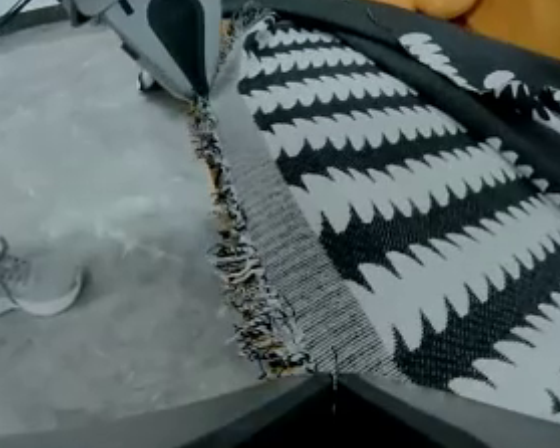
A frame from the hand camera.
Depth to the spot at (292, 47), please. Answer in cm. 32.3 centimetres
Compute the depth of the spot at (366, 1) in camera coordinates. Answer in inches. 14.7 inches
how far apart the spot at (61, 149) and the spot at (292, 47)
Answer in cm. 73.0 centimetres
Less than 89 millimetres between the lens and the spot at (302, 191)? no
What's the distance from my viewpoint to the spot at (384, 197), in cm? 18.7 centimetres
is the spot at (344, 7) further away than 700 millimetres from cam no
